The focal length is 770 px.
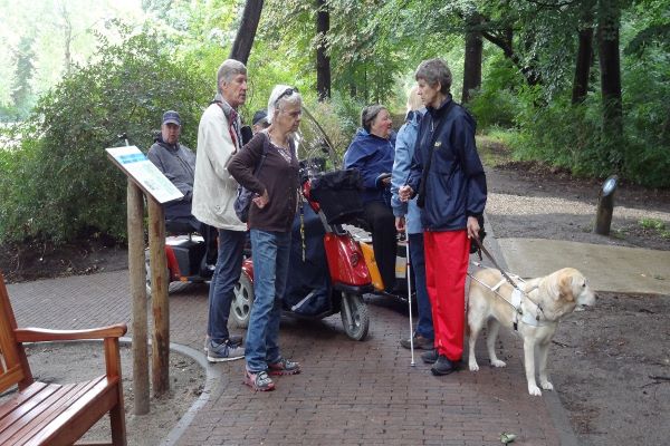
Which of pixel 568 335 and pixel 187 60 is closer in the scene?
pixel 568 335

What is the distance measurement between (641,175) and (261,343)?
13.4m

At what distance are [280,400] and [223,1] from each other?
69.1 ft

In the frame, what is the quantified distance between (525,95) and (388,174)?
16729mm

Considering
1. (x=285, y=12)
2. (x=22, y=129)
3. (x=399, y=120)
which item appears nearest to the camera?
(x=22, y=129)

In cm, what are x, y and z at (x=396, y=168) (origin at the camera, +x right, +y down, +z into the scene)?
(50, -43, 618)

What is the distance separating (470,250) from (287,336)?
1.91 metres

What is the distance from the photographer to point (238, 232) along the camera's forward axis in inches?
235

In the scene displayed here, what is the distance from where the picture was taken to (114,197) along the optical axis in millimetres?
11234

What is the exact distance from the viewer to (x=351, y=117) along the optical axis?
23.2m

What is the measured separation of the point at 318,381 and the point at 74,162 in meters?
6.60

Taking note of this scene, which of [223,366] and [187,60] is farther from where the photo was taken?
[187,60]

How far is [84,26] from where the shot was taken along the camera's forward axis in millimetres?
54906

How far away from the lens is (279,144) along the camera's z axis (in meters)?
5.50

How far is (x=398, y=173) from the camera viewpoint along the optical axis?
20.2 feet

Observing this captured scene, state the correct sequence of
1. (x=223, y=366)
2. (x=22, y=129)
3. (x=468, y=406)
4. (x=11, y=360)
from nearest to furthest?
(x=11, y=360), (x=468, y=406), (x=223, y=366), (x=22, y=129)

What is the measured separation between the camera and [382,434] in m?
4.71

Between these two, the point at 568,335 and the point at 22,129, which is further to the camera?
the point at 22,129

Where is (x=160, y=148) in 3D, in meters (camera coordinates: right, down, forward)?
(-1.94, -0.83, 8.57)

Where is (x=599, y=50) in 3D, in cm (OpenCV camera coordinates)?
(615, -402, 1794)

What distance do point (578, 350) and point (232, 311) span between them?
312 cm

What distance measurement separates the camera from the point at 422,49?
28.0 m

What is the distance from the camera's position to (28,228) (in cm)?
1137
